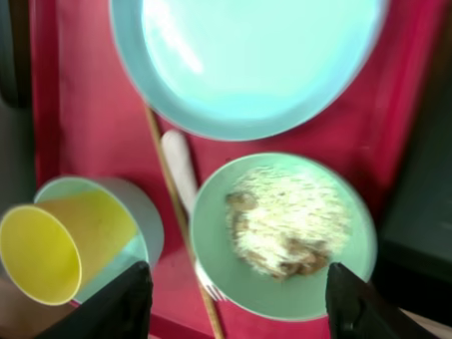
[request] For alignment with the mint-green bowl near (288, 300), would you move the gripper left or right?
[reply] Right
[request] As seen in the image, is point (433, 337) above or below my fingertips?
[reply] Below
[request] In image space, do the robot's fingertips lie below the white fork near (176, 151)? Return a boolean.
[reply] True
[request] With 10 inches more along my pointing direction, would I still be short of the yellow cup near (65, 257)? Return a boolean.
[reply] False
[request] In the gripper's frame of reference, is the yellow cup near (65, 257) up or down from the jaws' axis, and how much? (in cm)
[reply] Down 11.0 centimetres
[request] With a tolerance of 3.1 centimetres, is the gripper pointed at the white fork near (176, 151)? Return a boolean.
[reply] False
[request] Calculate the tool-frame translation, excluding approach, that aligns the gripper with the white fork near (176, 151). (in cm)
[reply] Left 5.1 centimetres, then down 3.2 centimetres
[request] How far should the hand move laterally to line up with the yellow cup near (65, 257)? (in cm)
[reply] Left 14.1 centimetres
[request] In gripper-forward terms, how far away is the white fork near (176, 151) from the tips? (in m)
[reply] About 0.168 metres
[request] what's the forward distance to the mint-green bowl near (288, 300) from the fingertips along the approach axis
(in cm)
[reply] About 10.3 centimetres
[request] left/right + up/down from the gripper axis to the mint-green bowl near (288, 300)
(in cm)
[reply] Right 3.7 centimetres, then down 12.4 centimetres
